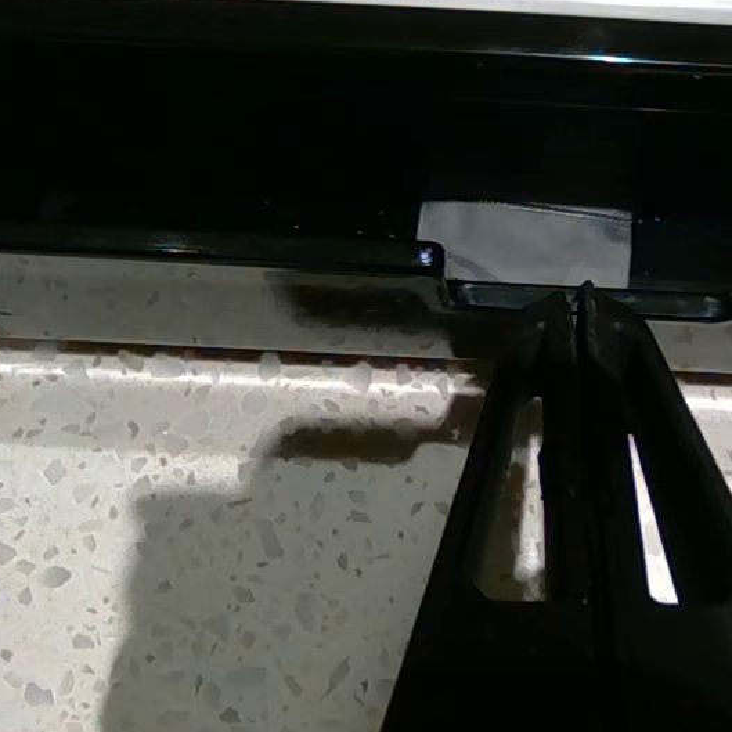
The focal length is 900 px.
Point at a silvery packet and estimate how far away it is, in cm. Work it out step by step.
Pixel: (520, 242)
Opposite edges: (423, 239), (630, 247)
Size in the image = sqrt((630 - 423)^2 + (247 - 239)^2) = 207 px
Real size: about 3.7 cm
Depth = focal length * real size / size in the image = 900 * 3.7 / 207 = 16.1 cm
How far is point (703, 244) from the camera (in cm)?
16.3
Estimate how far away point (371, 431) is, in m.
0.169
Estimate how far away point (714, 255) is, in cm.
16.3
